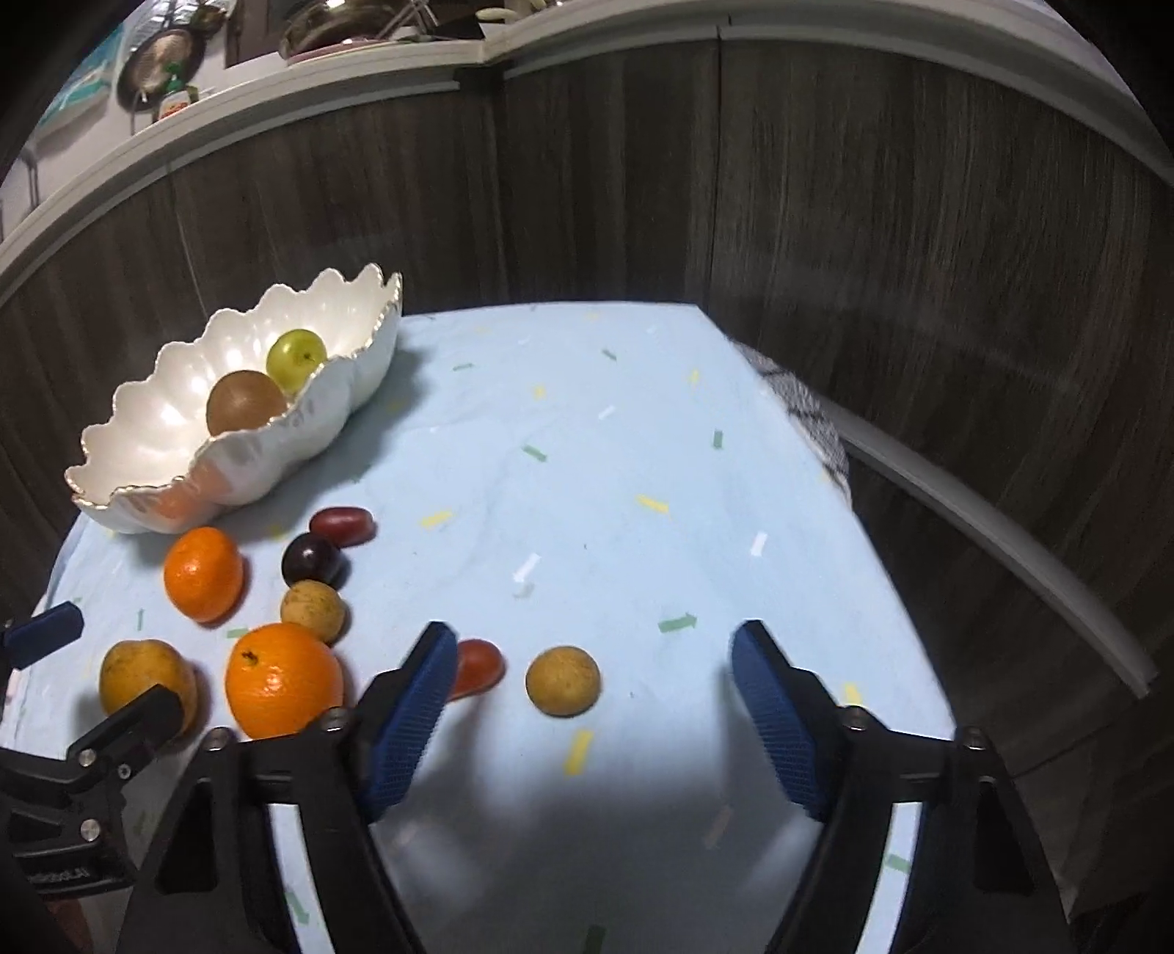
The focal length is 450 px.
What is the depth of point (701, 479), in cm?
20.8
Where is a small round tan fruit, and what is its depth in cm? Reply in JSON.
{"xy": [564, 684], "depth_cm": 12.5}
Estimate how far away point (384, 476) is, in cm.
22.1
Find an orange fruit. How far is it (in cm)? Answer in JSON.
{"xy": [283, 677], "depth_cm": 10.9}
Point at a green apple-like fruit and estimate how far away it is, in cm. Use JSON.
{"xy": [295, 356], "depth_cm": 25.0}
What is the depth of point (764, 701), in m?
0.089
